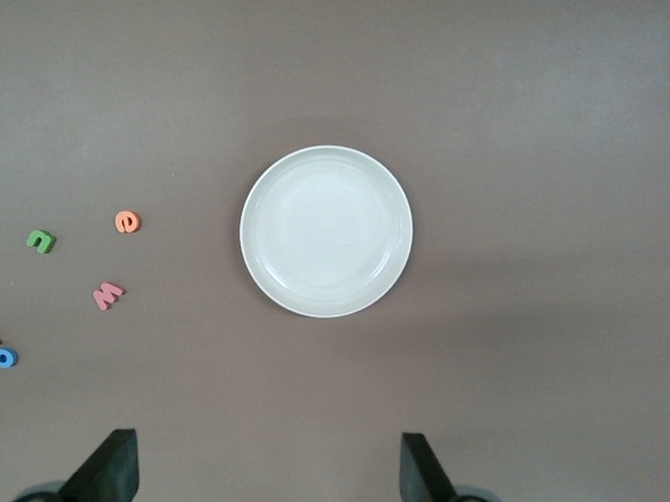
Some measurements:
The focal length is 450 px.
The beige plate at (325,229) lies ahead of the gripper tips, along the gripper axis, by 38.0 cm.
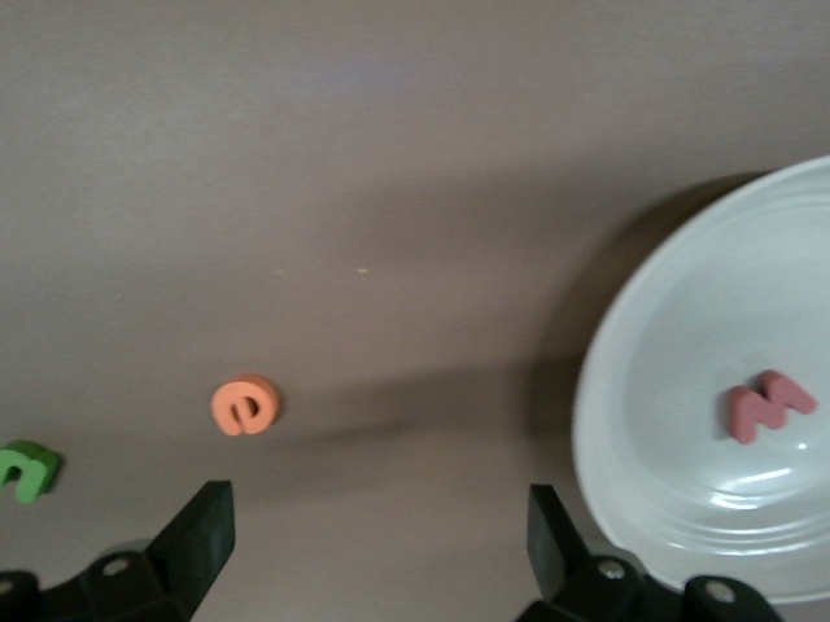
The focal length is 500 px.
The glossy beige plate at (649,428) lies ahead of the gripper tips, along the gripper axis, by 5.6 cm.
